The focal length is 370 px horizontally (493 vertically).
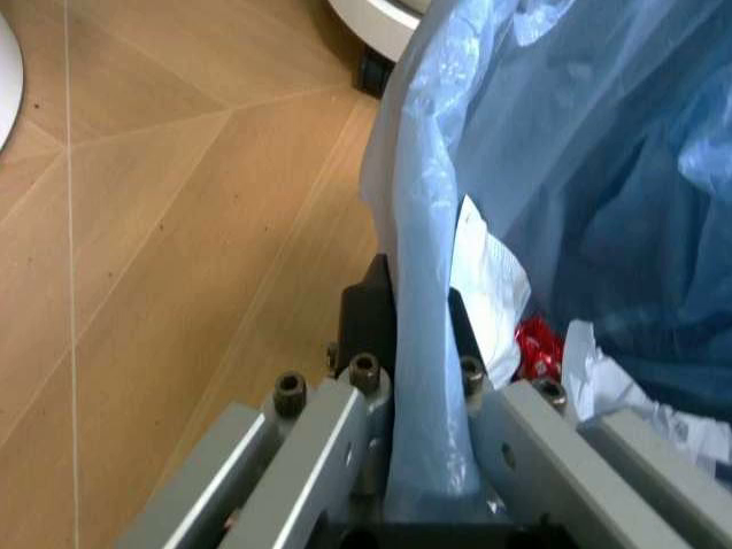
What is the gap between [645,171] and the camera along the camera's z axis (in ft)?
0.62

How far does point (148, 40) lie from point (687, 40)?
0.60 meters

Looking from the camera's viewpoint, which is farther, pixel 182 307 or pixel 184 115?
pixel 184 115

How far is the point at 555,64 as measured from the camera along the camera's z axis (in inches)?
6.50

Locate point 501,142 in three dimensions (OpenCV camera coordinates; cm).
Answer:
(6.7, -4.9, 18.5)

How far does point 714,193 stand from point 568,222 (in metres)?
0.06

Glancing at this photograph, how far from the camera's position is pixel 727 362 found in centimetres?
19.2

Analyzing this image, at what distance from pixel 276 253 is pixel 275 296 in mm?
42

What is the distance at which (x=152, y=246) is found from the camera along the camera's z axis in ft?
1.40

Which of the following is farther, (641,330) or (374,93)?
(374,93)

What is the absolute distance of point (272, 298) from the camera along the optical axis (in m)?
0.42

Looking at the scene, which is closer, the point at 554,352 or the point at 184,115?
the point at 554,352

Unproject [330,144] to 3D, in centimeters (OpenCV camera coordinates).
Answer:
(-4.8, -13.2, 50.3)

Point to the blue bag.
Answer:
(431,345)

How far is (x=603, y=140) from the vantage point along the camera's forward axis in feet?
0.62

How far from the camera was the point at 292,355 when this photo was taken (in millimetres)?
405

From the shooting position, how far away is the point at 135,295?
405mm

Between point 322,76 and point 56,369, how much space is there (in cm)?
41.7
